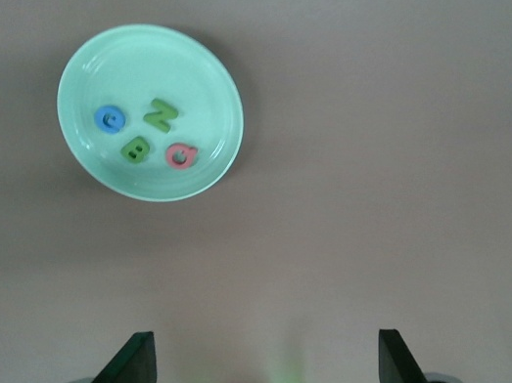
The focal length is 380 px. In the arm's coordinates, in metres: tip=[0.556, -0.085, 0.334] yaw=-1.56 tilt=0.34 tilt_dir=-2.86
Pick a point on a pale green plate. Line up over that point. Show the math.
Pale green plate: pixel (123, 60)
Where the gripper would land: (253, 132)
Offset right in the image: about -0.136 m
Offset up in the image: about 0.088 m
Image right, in the arm's axes = (cos(yaw), sin(yaw)) = (cos(-1.56), sin(-1.56)) = (0.011, -1.000)
Image up, in the arm's axes = (-sin(yaw), cos(yaw)) = (1.000, 0.011)
Move = offset right * image right + offset up * image up = -0.136 * (0.011, -1.000) + 0.088 * (1.000, 0.011) = (0.087, 0.137) m
Target = tip + move = (0.556, -0.085) + (0.087, 0.137) = (0.643, 0.052) m
Length of the move = sqrt(0.087^2 + 0.137^2) = 0.162 m
Lined up before the move (within 0.02 m)? 0.162 >= 0.02, so no
